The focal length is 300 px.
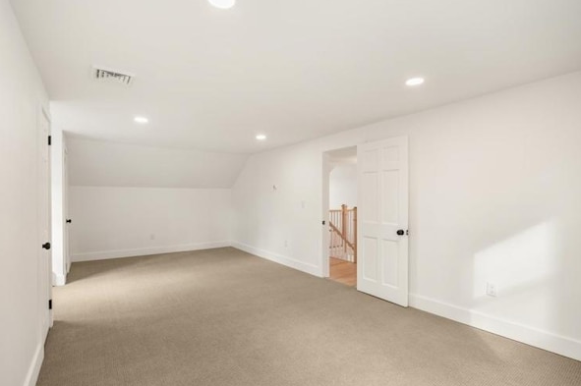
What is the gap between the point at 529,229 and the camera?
2775mm

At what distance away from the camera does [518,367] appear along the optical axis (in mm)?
2379

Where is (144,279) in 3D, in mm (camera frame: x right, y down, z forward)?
(-2459, 1456, 5055)

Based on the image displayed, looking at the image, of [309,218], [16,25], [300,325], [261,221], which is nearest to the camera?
[16,25]

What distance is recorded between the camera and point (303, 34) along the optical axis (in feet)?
6.43

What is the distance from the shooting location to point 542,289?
268cm

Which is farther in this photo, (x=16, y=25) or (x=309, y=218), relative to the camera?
(x=309, y=218)

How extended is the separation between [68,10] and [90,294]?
3.87 meters

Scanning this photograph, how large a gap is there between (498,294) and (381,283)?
53.9 inches

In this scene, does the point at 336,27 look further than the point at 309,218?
No

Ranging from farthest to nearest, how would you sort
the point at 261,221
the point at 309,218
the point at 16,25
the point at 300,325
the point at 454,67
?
the point at 261,221 > the point at 309,218 > the point at 300,325 > the point at 454,67 > the point at 16,25

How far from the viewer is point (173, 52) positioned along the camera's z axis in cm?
222

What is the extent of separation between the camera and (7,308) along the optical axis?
1634mm

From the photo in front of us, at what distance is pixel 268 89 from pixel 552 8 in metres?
2.12

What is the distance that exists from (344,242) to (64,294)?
5293 mm

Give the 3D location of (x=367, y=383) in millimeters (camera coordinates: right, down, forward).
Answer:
(570, 1417, 2203)

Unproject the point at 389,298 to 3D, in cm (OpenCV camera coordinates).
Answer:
(130, 138, 389)

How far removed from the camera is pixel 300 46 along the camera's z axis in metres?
2.11

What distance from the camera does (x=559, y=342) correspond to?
2564 mm

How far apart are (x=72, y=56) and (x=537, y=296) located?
4395 mm

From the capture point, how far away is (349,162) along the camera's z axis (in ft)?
24.5

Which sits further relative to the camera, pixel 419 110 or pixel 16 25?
pixel 419 110

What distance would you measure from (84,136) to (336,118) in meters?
4.32
